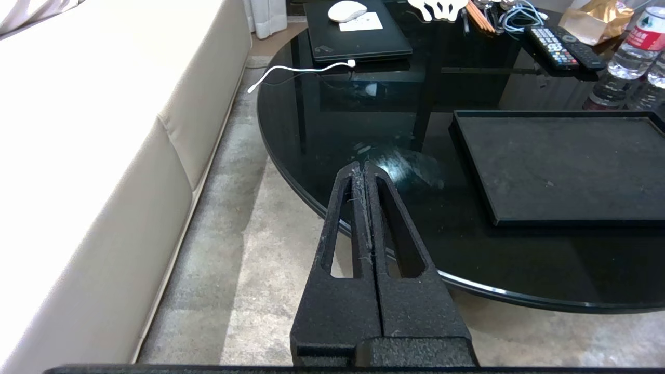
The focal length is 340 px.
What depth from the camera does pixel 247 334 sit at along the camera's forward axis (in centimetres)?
79.4

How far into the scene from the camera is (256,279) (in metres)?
0.894

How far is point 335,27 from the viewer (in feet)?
2.819

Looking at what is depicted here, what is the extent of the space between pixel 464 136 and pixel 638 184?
25.7 centimetres

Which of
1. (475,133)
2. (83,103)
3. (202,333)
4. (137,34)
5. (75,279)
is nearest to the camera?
(75,279)

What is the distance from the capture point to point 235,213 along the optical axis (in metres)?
1.046

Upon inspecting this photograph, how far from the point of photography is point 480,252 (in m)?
0.433

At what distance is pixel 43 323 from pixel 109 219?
0.167 metres

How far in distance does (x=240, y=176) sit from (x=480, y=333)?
0.841 m

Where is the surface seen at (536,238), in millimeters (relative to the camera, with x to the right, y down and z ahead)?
(271, 56, 447)

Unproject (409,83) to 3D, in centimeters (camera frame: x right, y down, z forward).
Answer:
(16.3, -23.6, 71.3)

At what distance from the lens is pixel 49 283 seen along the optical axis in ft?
1.387

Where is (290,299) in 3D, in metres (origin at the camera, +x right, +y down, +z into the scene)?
(-0.104, 0.261, 0.856)

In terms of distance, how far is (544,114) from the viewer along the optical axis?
2.015 ft

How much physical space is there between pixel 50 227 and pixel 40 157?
0.183 m

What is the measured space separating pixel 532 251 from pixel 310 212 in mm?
691

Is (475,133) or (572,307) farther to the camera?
(475,133)

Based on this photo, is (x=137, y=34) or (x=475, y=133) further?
(x=137, y=34)

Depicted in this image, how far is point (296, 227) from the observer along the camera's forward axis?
3.305 ft

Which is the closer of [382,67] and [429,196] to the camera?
[429,196]

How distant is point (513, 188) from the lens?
0.500m

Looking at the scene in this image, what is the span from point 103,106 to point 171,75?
0.163 meters

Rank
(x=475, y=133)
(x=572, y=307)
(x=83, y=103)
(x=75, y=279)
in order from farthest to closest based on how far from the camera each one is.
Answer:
(x=83, y=103) > (x=475, y=133) > (x=75, y=279) > (x=572, y=307)
